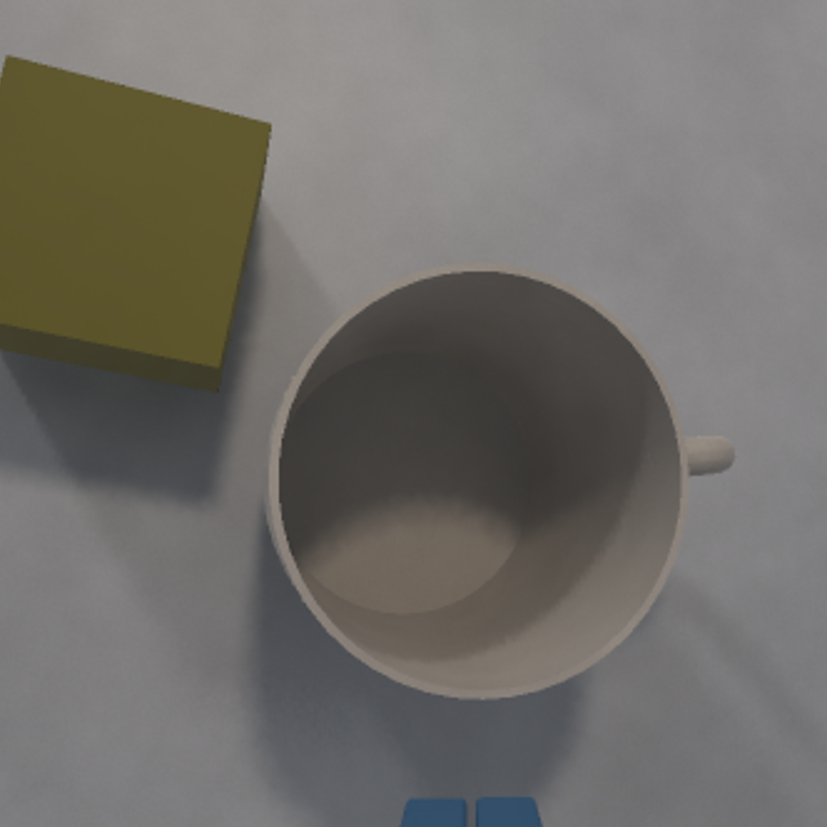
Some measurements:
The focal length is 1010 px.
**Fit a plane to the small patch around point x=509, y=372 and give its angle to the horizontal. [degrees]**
85

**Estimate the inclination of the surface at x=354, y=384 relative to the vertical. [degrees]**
90

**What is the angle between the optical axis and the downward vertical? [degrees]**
12

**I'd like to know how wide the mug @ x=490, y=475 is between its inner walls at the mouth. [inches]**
3.6

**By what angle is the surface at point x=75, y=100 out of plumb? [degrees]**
90

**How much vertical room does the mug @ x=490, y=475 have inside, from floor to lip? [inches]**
3.9

